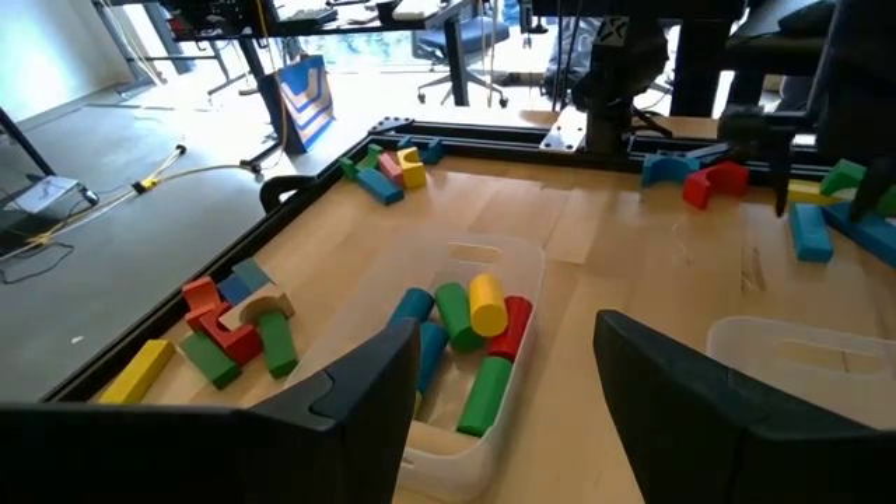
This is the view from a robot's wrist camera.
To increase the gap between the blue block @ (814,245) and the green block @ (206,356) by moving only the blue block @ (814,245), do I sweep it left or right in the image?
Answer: right
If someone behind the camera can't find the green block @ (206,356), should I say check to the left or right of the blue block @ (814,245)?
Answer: left
